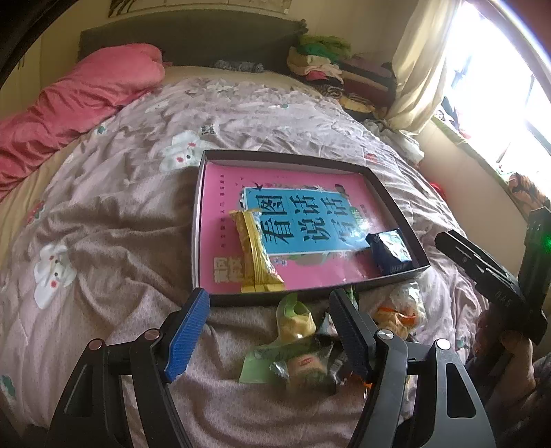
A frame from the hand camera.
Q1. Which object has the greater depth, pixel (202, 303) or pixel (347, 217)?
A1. Pixel (347, 217).

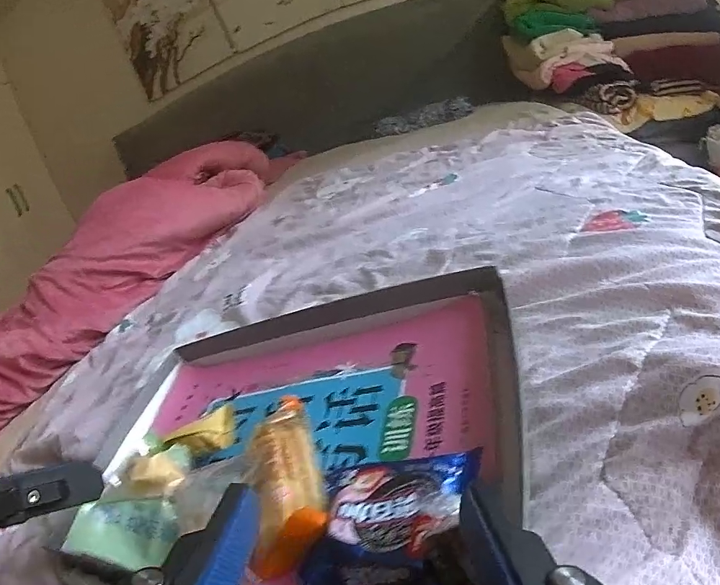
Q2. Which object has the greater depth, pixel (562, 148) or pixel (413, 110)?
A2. Pixel (413, 110).

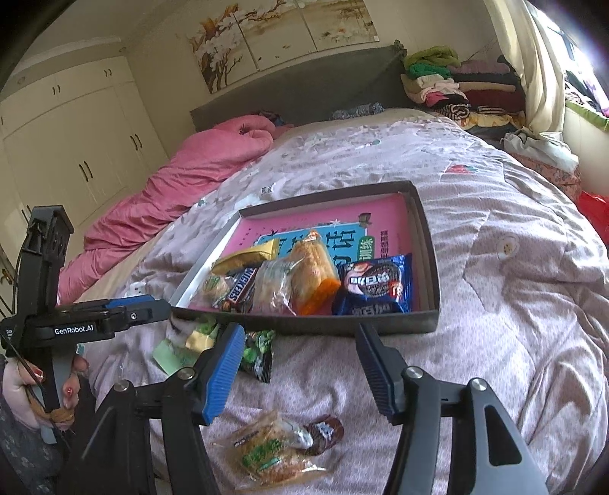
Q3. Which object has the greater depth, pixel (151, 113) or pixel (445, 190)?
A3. Pixel (151, 113).

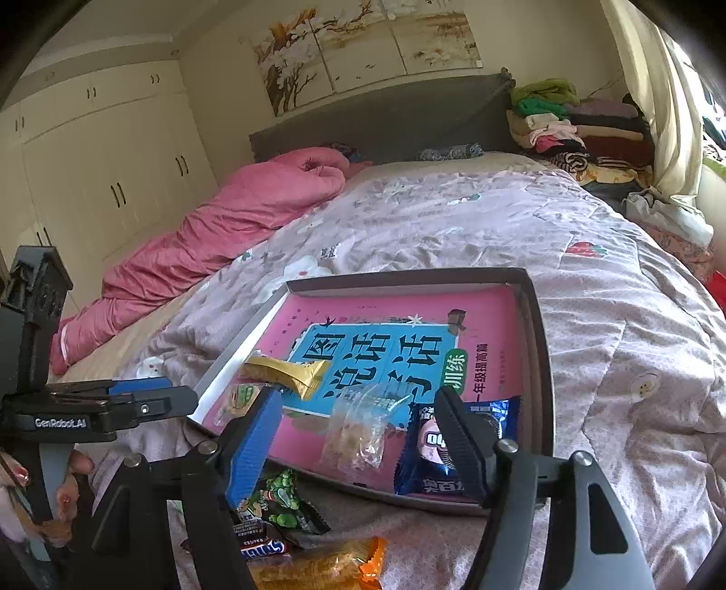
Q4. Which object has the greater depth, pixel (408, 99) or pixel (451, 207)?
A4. Pixel (408, 99).

